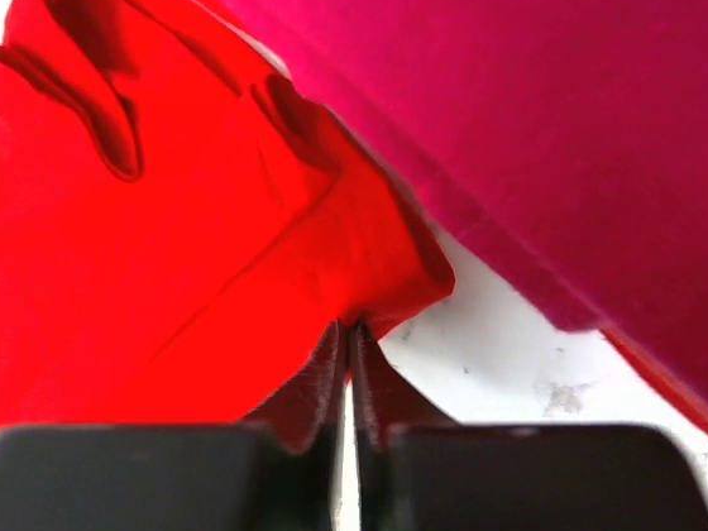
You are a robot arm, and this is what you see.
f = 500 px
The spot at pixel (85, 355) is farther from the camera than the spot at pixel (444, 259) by 3 inches.
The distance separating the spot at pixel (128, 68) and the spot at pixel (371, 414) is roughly 6 inches.
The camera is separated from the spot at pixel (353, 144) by 6 inches.
